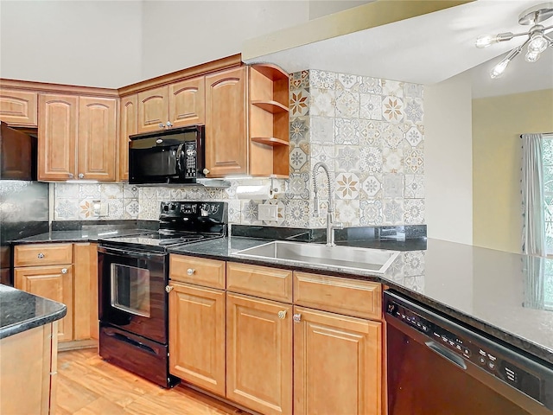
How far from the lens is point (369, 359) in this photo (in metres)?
1.42

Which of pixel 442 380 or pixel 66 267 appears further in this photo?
pixel 66 267

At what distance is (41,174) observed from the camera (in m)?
2.61

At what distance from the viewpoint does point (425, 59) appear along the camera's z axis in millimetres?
2002

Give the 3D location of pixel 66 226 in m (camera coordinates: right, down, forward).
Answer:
(-1.87, 0.17, 2.91)

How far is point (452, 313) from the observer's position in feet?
3.21

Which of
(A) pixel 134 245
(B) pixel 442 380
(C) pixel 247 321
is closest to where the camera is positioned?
(B) pixel 442 380

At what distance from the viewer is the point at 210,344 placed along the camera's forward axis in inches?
72.8

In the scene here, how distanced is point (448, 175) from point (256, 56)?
1.71 m

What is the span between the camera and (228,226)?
8.30 feet

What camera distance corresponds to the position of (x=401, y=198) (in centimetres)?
244

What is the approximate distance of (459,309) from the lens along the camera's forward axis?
3.15 feet

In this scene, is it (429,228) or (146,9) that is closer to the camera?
(429,228)

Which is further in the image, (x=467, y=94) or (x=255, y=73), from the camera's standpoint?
(x=467, y=94)

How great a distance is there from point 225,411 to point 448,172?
228cm

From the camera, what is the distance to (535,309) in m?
0.94

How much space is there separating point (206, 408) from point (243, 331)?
562mm

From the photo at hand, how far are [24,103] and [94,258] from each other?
4.45 ft

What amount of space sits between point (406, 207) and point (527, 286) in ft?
4.30

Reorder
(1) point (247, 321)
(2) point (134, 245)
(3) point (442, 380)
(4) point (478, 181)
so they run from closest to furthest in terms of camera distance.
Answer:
(3) point (442, 380) → (1) point (247, 321) → (2) point (134, 245) → (4) point (478, 181)

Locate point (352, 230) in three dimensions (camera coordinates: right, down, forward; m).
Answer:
(0.53, 0.16, 2.30)

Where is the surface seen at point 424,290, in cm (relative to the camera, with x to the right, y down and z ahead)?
(53, 29, 116)

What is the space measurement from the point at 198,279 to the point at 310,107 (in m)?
1.33
